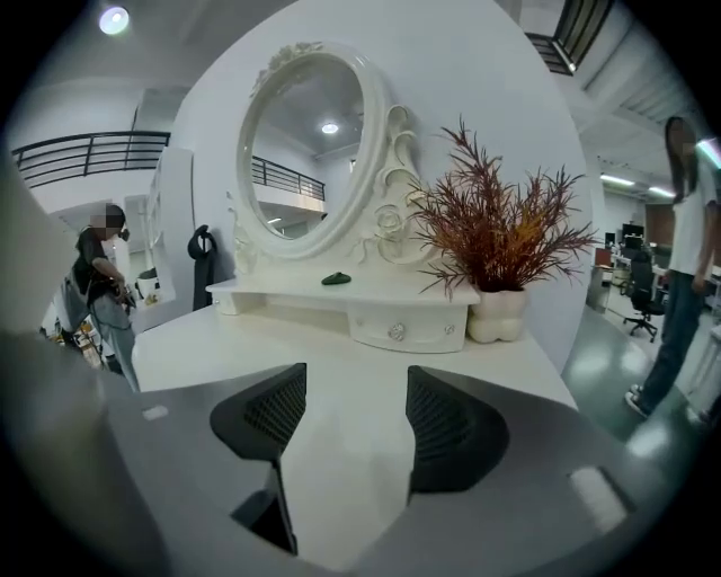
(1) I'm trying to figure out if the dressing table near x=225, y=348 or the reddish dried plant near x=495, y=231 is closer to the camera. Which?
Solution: The reddish dried plant.
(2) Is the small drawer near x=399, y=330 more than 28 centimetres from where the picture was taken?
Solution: No.
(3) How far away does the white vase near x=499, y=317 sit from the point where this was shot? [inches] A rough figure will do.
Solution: 8 inches.
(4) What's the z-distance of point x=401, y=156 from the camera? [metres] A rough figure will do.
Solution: 0.26 metres.
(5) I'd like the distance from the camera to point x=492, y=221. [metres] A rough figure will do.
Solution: 0.17 metres.
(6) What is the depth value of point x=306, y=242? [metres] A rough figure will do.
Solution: 0.38 metres.
